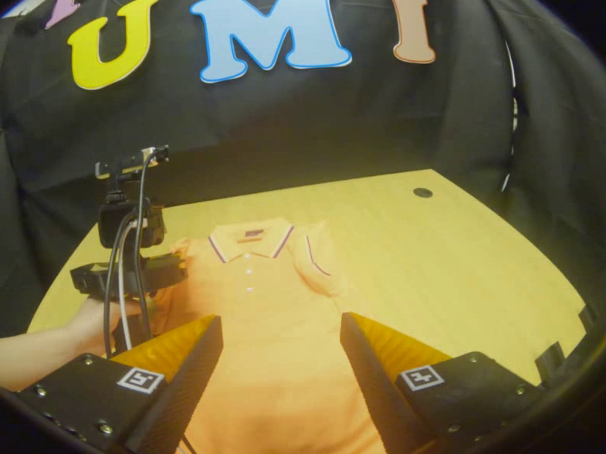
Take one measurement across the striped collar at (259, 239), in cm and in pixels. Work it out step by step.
Real size ≈ 15.6 cm
Opposite edges: (212, 246), (289, 235)
Apparent size = √((289 - 212)² + (246 - 235)²) = 78 px
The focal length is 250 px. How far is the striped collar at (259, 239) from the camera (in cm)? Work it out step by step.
Distance = focal length × real size / apparent size = 250 × 15.6 / 78 = 50.0 cm
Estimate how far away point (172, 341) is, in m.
0.104
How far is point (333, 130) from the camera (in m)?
0.580
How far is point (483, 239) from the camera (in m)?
0.391
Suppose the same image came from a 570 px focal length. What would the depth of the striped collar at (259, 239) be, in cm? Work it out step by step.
Distance = focal length × real size / apparent size = 570 × 15.6 / 78 = 114.0 cm
